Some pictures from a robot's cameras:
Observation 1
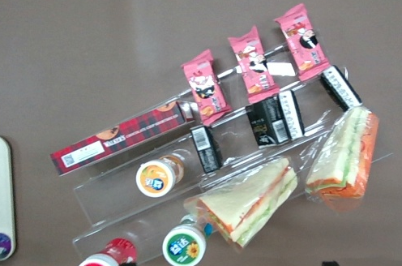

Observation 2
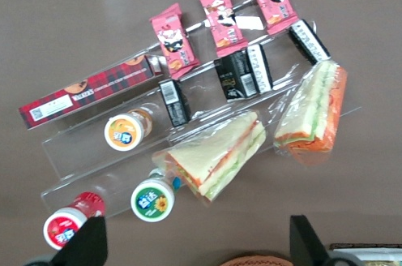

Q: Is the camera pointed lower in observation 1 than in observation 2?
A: no
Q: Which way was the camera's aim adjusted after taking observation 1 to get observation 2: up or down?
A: down
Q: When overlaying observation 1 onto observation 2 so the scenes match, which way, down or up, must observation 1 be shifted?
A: up
